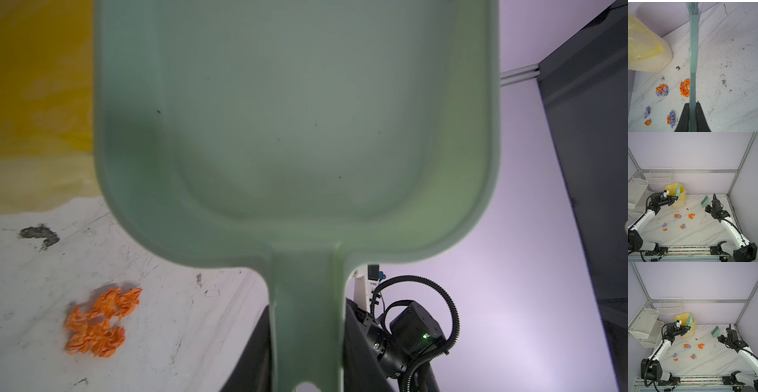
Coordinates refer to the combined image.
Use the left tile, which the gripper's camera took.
* **camera range to the spot at (511,264):** 68.6 centimeters
* **depth reading for the spot at (401,356):** 37.5 centimeters
* **the spot at (490,310) camera depth:** 69.4 centimeters
